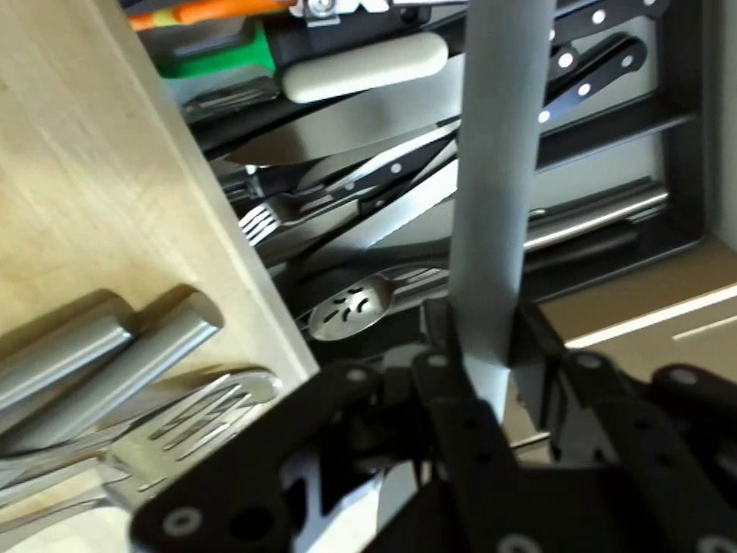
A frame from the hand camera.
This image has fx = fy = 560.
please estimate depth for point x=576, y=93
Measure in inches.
15.7 inches
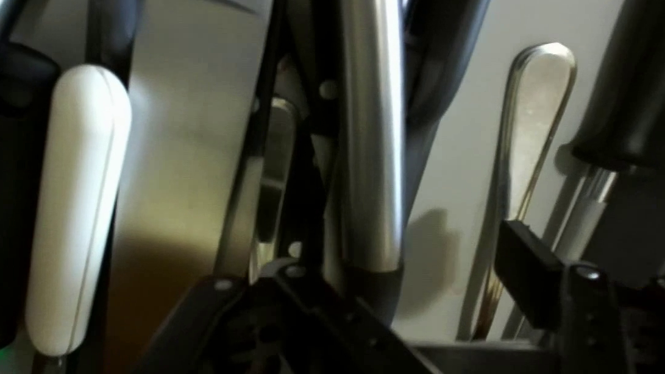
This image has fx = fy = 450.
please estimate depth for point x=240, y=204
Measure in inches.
6.5 inches
